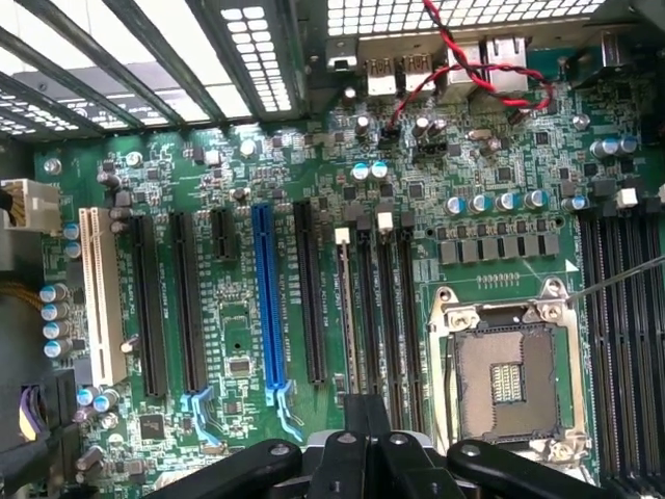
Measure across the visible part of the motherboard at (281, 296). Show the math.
Real size: about 27.6 cm
Opposite edges: (42, 310), (592, 280)
Size in pixels = sqrt((592 - 42)^2 + (310 - 280)^2) = 551 px
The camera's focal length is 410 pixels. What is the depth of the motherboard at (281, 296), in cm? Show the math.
Depth = focal length * real size / size in pixels = 410 * 27.6 / 551 = 20.5 cm
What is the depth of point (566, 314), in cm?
20.7
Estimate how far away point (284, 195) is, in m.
0.209
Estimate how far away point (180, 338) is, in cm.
20.3
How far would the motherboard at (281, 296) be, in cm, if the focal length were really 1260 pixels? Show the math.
Depth = focal length * real size / size in pixels = 1260 * 27.6 / 551 = 63.1 cm
